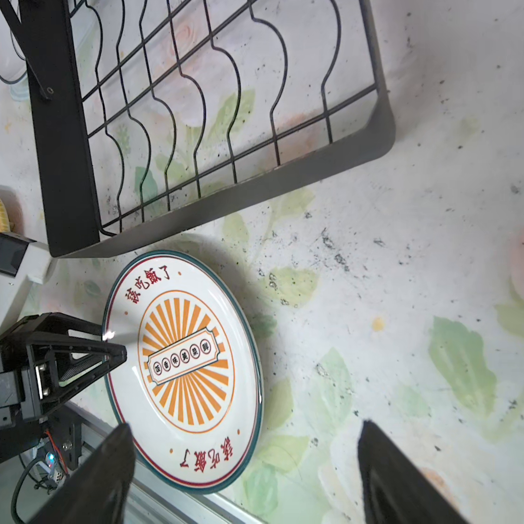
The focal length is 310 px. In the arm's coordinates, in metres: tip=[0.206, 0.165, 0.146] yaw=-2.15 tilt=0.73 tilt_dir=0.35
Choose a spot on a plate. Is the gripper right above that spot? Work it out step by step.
Plate: at (184, 387)
Spot straight below the gripper: (361, 333)
Gap right in the picture ≈ -0.157 m
Gap up in the picture ≈ -0.070 m
Picture right, in the arm's axes = (cos(yaw), sin(yaw)) = (cos(-2.15), sin(-2.15)) = (-0.547, -0.837)
Picture up, in the arm's axes = (-sin(yaw), cos(yaw)) = (0.837, -0.547)
Move = gap right × picture right + gap up × picture up = -0.157 × (-0.547, -0.837) + (-0.070) × (0.837, -0.547) = (0.027, 0.170) m
New position = tip + move = (0.206, 0.165) + (0.027, 0.170) = (0.233, 0.335) m
Distance to move = √(0.027² + 0.170²) = 0.172 m
Lined up (within 0.02 m)? 0.172 ≥ 0.02, so no
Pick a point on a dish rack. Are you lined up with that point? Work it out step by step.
Dish rack: at (209, 97)
Spot straight below the gripper: (361, 333)
Gap right in the picture ≈ -0.122 m
Gap up in the picture ≈ 0.169 m
Picture right, in the arm's axes = (cos(yaw), sin(yaw)) = (cos(-2.15), sin(-2.15)) = (-0.547, -0.837)
Picture up, in the arm's axes = (-sin(yaw), cos(yaw)) = (0.837, -0.547)
Move = gap right × picture right + gap up × picture up = -0.122 × (-0.547, -0.837) + 0.169 × (0.837, -0.547) = (0.208, 0.010) m
New position = tip + move = (0.206, 0.165) + (0.208, 0.010) = (0.414, 0.175) m
Distance to move = √(0.208² + 0.010²) = 0.208 m
Lined up (within 0.02 m)? 0.208 ≥ 0.02, so no
